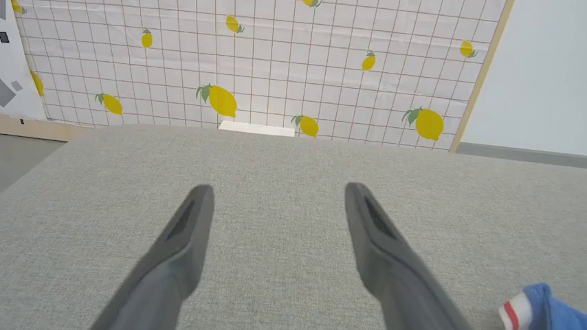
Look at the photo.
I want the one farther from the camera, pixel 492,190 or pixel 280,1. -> That's pixel 280,1.
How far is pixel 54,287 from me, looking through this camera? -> I'd say 22.6 centimetres.
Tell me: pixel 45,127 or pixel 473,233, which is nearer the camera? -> Going with pixel 473,233.
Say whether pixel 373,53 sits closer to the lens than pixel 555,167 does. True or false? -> false
